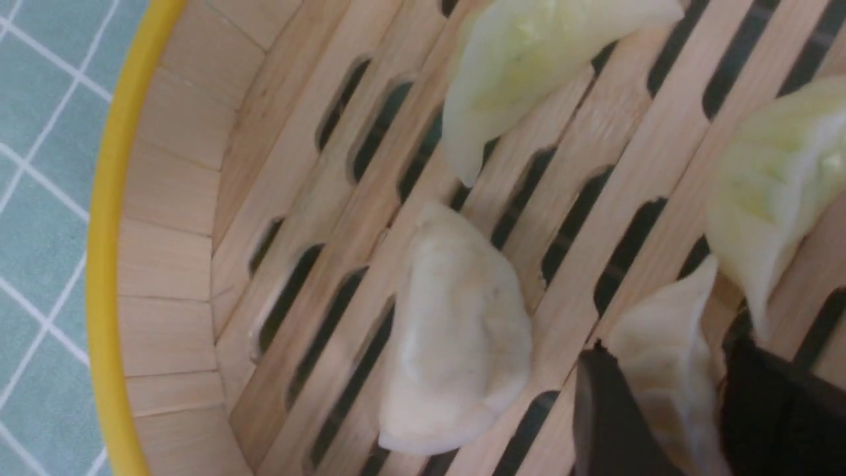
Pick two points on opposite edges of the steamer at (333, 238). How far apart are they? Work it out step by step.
Real size ≈ 13.7 cm
Edge pixels: (89, 238), (701, 238)
Size in the image = 701 − 89 = 612 px
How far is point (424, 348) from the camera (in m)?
0.129
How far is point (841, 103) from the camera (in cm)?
11.6
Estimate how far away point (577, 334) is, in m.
0.139
